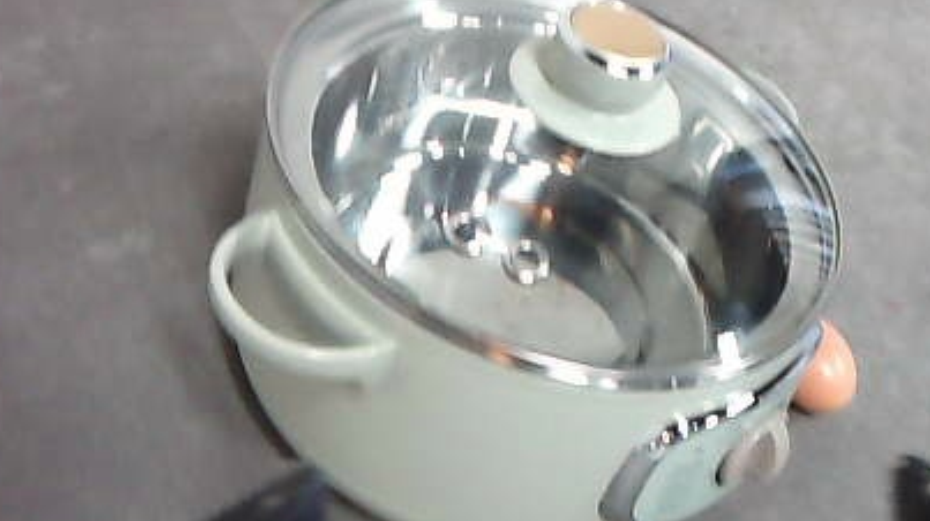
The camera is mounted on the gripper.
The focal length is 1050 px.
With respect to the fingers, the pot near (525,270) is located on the left.
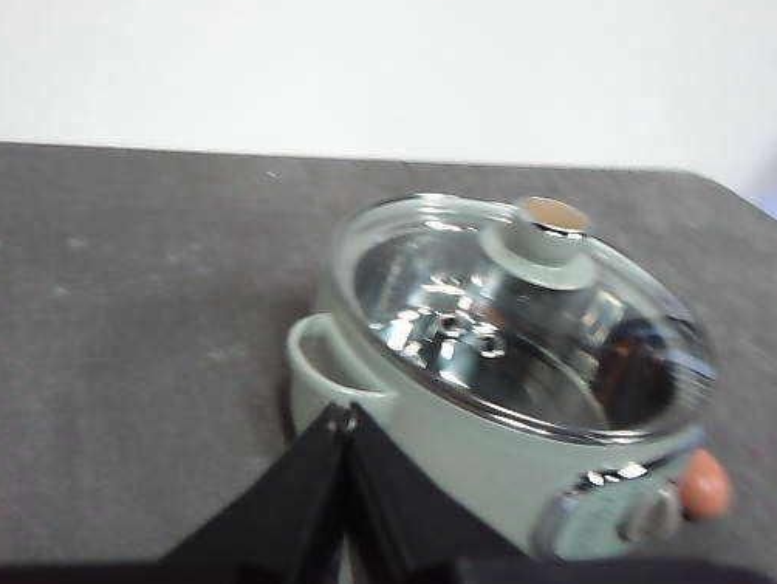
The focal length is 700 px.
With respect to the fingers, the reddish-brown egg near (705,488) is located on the right.
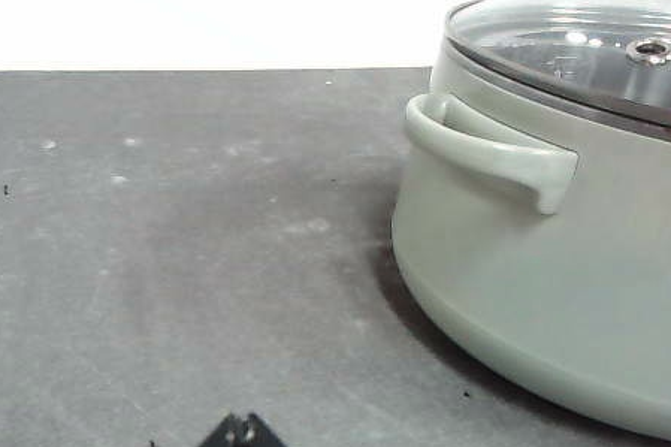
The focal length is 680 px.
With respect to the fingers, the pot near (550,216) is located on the right.
